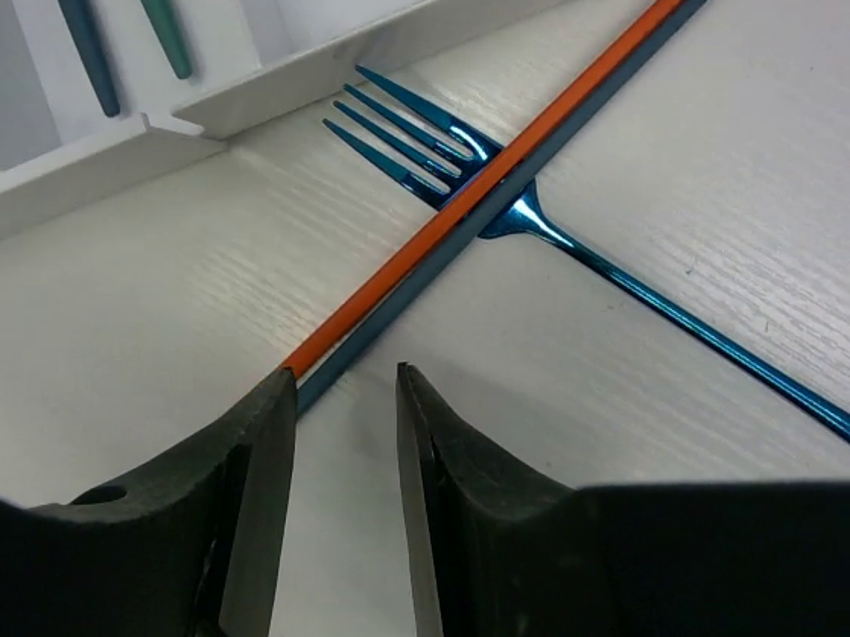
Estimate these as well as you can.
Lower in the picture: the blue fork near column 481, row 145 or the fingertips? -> The fingertips.
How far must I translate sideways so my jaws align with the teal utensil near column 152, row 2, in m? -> 0.055 metres left.
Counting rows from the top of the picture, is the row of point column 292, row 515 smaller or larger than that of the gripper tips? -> Larger.
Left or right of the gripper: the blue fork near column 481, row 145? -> Right.
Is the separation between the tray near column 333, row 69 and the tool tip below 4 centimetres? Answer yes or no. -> No.
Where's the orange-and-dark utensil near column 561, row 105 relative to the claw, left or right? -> Right.
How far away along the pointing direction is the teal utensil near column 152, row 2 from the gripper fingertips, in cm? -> 9.3 centimetres.
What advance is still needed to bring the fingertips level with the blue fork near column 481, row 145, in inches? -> 2.1 inches.
